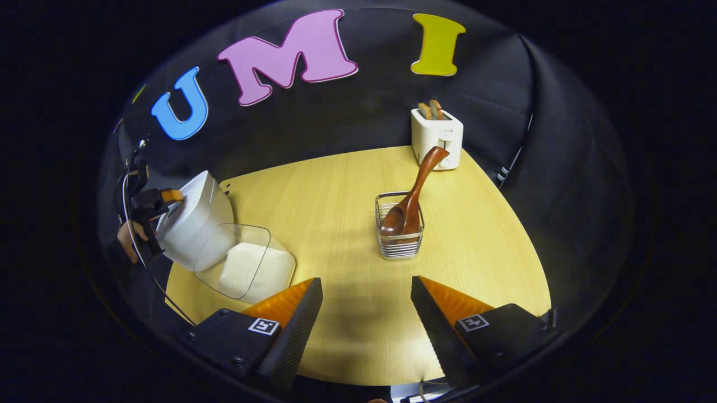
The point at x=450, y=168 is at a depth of 47.4 cm.
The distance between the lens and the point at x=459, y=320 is 6.5 cm.
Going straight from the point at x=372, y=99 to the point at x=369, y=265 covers 51.6 cm.
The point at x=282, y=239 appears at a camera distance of 41.6 cm.
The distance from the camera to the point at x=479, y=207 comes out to 37.0 cm.
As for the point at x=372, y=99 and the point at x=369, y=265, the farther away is the point at x=372, y=99.
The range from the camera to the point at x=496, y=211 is 34.8 cm.
